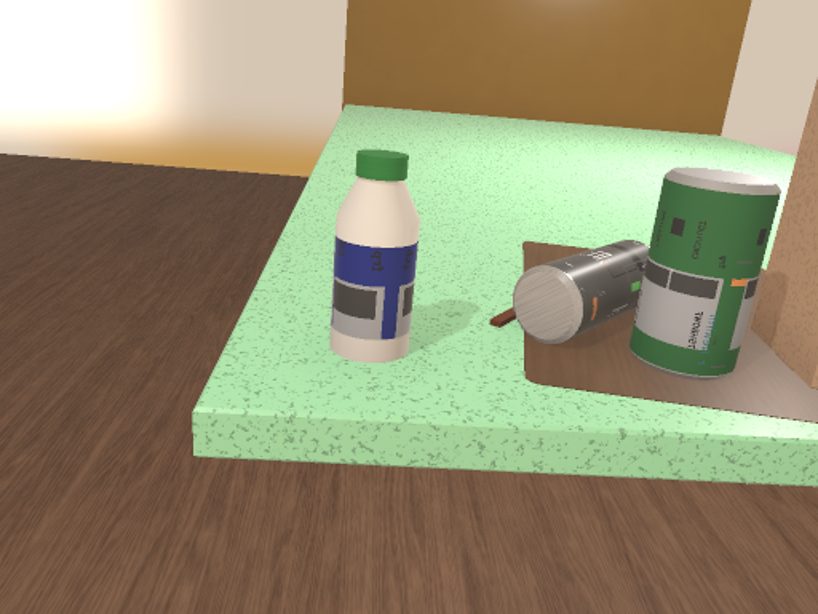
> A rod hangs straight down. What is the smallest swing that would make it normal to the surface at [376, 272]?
90°
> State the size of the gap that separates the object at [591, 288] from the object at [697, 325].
17 mm
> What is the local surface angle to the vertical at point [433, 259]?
90°
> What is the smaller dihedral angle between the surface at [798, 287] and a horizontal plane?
90°
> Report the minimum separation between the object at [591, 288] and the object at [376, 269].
78 mm
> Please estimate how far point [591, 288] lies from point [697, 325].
69 mm
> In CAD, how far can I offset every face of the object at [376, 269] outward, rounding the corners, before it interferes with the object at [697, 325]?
147 mm
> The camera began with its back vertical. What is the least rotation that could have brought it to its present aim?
20°
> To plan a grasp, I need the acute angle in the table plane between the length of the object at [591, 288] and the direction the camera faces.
40°
